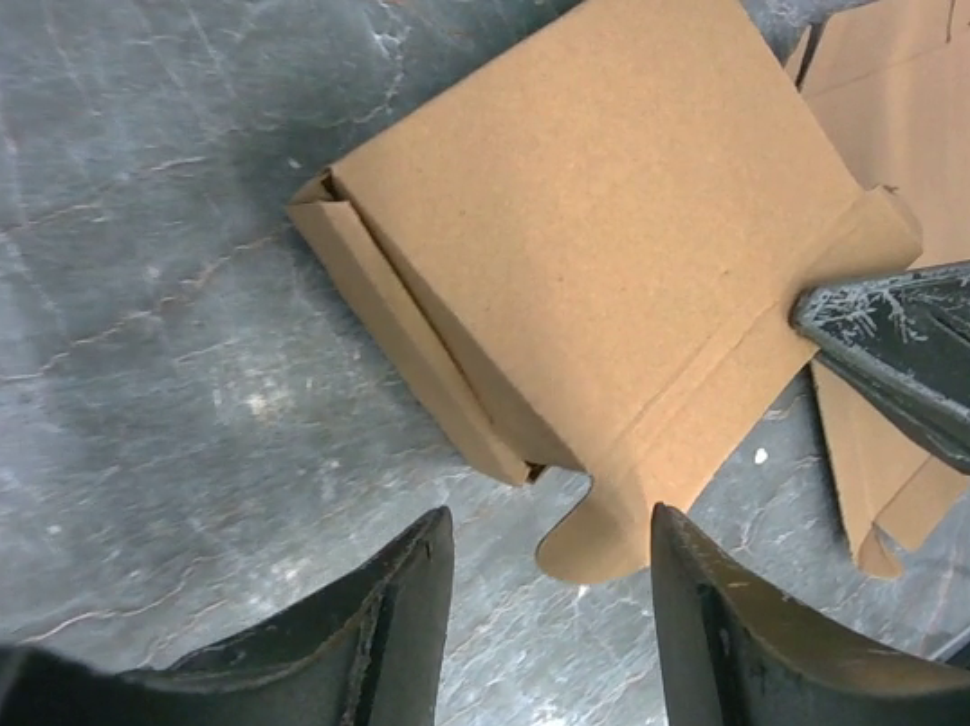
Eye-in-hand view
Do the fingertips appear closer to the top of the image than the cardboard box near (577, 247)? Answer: no
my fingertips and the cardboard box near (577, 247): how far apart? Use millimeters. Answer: 63mm
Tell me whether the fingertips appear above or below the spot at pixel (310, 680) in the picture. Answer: above
